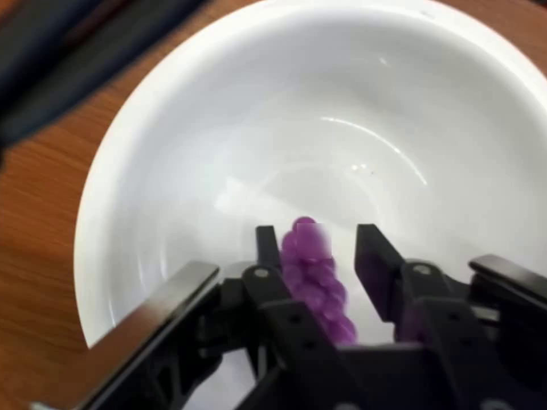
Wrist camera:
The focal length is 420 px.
### Camera distance of the spot at pixel <470, 134>?
Options: 18.8 cm | 34.5 cm | 10.2 cm | 5.6 cm
18.8 cm

### Estimate how far from the lens the spot at pixel <371, 137> is.
Options: 21.0 cm | 13.3 cm
21.0 cm

### Could you work out the distance between the spot at pixel <13, 270> and the spot at pixel <371, 137>?
Options: 20.0 cm | 13.7 cm | 29.3 cm | 9.3 cm
20.0 cm

### Distance of the spot at pixel <443, 78> from the lens?
Options: 17.7 cm | 27.1 cm
17.7 cm

### camera to the spot at pixel <13, 270> distance pls
Options: 32.8 cm | 21.7 cm | 49.5 cm
21.7 cm

### distance from the spot at pixel <269, 289> to the spot at pixel <363, 172>?
Options: 12.1 cm | 8.4 cm
12.1 cm

